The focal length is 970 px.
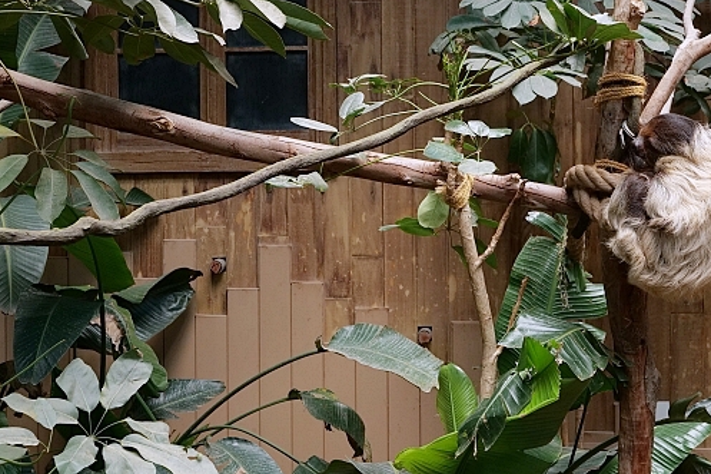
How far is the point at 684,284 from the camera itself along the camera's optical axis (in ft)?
5.31

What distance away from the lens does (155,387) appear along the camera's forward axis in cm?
236

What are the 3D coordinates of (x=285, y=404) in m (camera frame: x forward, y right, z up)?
(3.36, -0.23, -0.56)

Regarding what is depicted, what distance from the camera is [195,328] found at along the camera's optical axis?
3.35 meters

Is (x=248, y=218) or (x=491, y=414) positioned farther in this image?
(x=248, y=218)

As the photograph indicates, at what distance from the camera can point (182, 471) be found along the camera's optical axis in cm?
159

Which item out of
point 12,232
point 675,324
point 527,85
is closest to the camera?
point 12,232

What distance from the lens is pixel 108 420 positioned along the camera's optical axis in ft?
7.35

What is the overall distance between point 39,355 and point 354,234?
124 cm

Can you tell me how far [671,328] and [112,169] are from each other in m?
1.93

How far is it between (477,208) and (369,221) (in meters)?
0.58

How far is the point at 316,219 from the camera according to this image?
10.9 ft

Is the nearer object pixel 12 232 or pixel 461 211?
pixel 12 232

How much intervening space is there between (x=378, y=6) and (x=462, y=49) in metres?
0.49

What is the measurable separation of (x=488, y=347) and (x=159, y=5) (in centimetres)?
95

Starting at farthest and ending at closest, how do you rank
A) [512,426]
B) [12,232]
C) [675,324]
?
[675,324], [512,426], [12,232]

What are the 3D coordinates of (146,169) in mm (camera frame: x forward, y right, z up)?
(3321, -687, 229)

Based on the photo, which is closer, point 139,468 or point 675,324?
point 139,468

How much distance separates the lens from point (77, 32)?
2.06 meters

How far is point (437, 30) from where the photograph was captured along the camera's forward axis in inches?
127

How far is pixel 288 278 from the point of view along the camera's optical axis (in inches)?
131

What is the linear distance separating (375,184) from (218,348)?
2.48ft

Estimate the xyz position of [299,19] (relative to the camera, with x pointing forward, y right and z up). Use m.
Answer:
(1.95, -0.11, 0.44)
